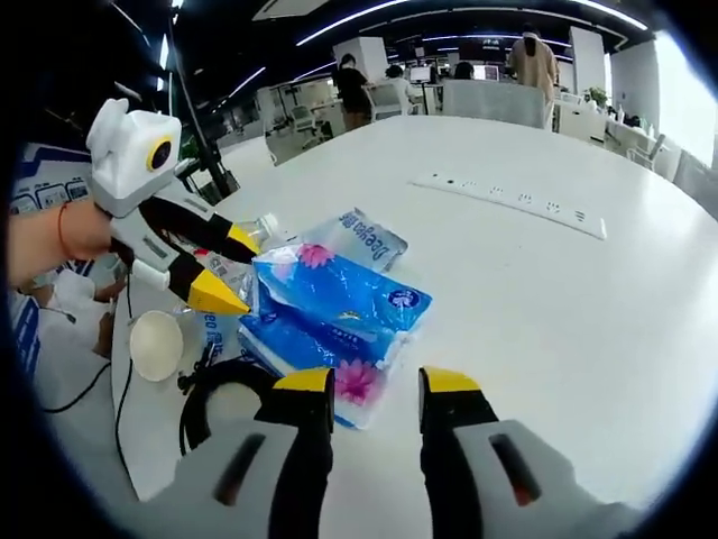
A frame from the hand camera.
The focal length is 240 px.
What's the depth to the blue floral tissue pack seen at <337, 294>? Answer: Approximately 17.2 cm.
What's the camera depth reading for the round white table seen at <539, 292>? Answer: About 16.1 cm from the camera.
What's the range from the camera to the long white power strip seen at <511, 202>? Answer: 25.9 cm, roughly.
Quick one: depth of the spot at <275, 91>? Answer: Depth: 418.7 cm.
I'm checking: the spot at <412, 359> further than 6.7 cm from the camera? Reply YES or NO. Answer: YES
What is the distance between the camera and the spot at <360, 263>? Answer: The spot at <360, 263> sits about 20.7 cm away.
